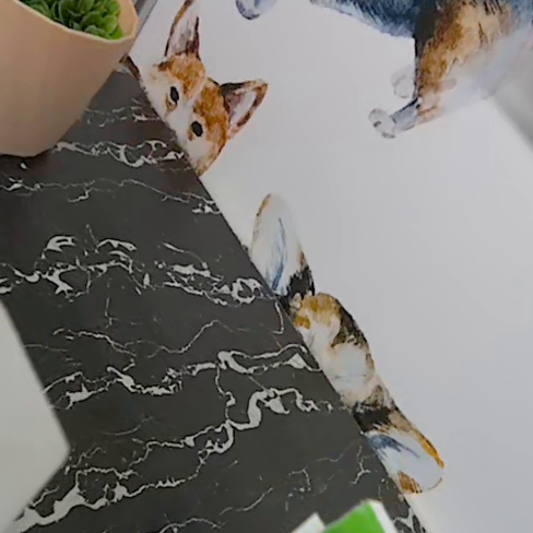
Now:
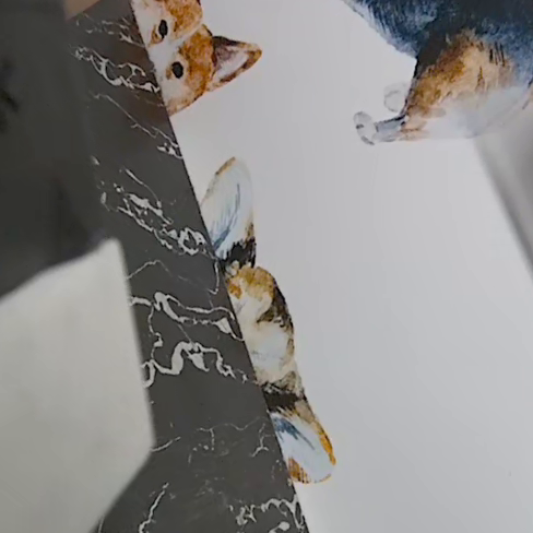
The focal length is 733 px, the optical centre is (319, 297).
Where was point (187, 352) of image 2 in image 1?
[263, 400]
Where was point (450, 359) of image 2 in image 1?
[529, 330]
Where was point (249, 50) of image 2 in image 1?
[255, 87]
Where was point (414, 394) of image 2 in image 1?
[502, 375]
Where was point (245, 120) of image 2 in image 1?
[270, 155]
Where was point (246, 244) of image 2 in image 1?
[302, 274]
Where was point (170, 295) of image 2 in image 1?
[235, 350]
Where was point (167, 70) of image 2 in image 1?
[188, 132]
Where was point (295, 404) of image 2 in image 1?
[389, 417]
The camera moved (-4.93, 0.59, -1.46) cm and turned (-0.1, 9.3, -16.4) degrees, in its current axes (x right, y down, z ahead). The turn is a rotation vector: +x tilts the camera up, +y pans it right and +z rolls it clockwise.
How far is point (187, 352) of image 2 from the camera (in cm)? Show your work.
Match in image 1: (263, 400)
Lens distortion: small, but non-square pixels can throw off triangulation
Estimated depth ≈ 54.7 cm
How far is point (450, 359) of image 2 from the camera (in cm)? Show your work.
Match in image 1: (529, 330)
Lens distortion: small
Corrected for the turn = (529, 330) rotated by (0.1, -9.3, 16.4) degrees = (390, 367)
Shift in x = 390 − 450 = -60 px
Pixels from centre = 390 − 319 = 71 px
Depth = (focal length × move right − pixels from centre × move ahead) ÷ shift = (733 × (-4.93) − 71 × (-1.46)) ÷ (-60) = (-3613.69 − (-103.66)) ÷ (-60) = -3510.03 ÷ (-60) = 58.5 cm
